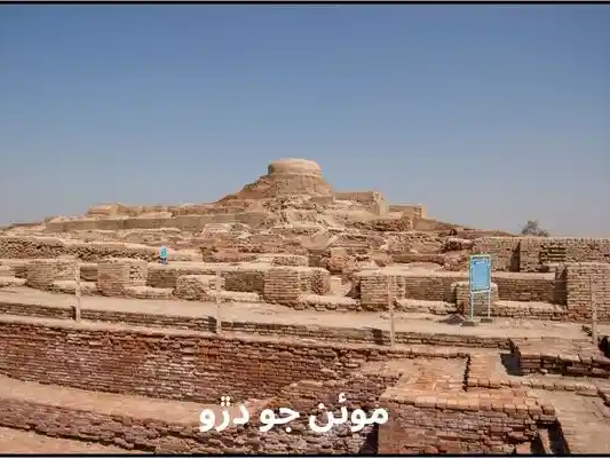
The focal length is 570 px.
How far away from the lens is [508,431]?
14.1 ft

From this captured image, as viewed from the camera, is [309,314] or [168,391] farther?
[309,314]

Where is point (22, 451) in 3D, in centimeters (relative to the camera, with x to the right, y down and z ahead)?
(-311, 245, 616)

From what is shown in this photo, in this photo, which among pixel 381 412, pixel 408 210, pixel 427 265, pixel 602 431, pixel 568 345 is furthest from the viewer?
pixel 408 210

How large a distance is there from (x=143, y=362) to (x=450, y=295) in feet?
15.9

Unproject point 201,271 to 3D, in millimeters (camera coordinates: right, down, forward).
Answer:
(-2016, 840, 11026)

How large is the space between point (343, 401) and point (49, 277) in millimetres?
7857

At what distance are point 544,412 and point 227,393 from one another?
4114mm

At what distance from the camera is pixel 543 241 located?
12234 millimetres

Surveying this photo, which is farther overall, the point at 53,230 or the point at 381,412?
the point at 53,230

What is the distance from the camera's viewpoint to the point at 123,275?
10.6 metres

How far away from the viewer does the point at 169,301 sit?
9932mm

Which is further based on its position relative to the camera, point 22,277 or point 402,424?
point 22,277

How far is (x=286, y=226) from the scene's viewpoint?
72.0 feet

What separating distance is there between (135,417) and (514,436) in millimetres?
3958

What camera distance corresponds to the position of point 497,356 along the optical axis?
21.1 feet

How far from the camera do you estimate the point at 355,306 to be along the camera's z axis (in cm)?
895

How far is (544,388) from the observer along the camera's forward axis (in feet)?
16.6

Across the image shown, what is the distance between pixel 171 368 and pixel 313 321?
6.80 feet

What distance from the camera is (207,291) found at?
10015 millimetres

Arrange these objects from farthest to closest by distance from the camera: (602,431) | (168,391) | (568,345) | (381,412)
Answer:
(168,391), (568,345), (381,412), (602,431)

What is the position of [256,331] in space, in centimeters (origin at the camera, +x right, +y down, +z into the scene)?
(-66, 141, 778)

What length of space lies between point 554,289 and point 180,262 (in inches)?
304
